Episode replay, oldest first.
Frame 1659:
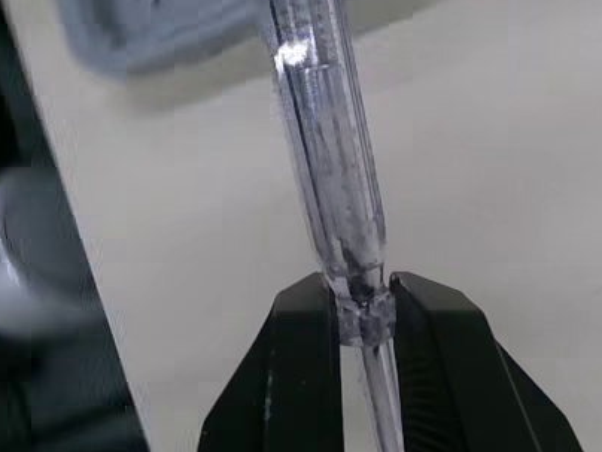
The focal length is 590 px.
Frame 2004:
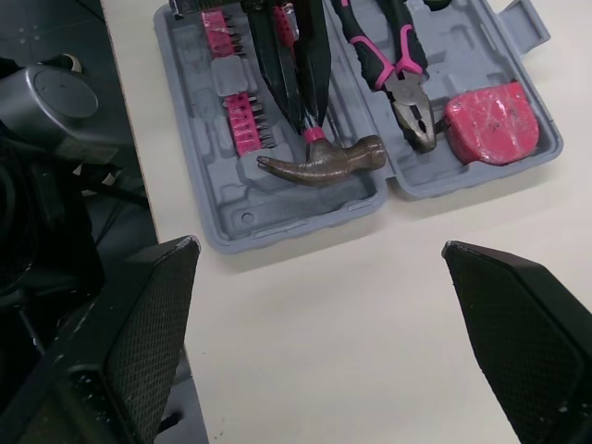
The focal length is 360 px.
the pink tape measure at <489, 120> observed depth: 242 millimeters
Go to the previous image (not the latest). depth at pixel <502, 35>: 165 millimeters
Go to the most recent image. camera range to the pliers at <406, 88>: 254 millimeters
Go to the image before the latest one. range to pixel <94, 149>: 202 millimeters
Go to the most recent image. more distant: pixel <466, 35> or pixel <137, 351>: Pixel <466, 35>
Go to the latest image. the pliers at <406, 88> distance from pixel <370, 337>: 172 millimeters
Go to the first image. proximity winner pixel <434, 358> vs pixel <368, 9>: Pixel <434, 358>
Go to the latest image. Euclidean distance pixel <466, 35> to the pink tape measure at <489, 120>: 80 millimeters
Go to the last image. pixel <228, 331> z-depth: 224 millimeters
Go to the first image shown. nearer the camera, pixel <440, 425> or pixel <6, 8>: Pixel <440, 425>
